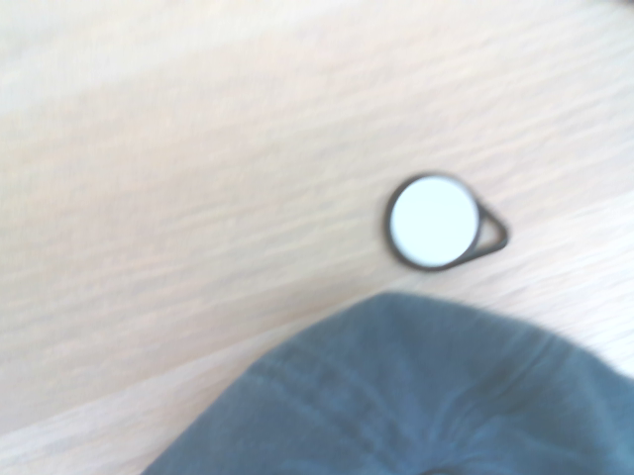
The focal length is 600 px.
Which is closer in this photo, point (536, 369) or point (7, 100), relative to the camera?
point (536, 369)

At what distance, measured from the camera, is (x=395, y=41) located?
8.43 inches

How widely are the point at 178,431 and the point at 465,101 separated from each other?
151 millimetres

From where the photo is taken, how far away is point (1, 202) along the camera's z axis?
201 mm

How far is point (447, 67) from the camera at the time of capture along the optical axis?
0.215 m

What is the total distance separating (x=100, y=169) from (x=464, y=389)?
5.35 inches

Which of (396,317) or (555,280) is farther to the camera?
(555,280)

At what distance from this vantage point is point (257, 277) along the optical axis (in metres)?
0.207

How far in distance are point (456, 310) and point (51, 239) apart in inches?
5.26

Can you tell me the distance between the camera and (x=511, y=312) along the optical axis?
214mm

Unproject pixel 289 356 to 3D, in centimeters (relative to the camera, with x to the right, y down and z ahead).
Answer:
(-0.8, 3.3, 16.1)

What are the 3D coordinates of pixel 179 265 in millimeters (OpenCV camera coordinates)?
(-47, 11, 205)

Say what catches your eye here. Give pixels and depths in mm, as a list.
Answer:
- small round white tag (433, 221): 209 mm

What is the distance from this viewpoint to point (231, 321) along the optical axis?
206mm

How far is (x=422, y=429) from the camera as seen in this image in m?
0.170

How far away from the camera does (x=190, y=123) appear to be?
207 millimetres

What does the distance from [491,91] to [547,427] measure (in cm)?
11.6
